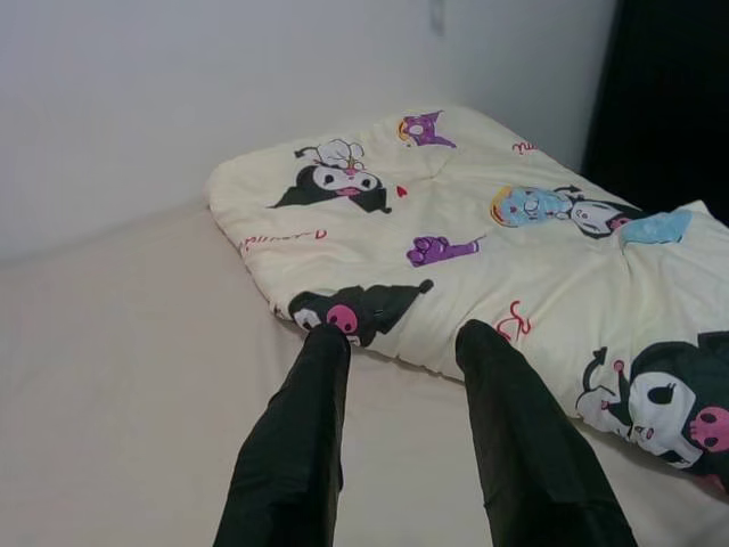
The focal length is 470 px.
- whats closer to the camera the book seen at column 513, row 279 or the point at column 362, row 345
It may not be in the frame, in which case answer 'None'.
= None
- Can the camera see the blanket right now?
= yes
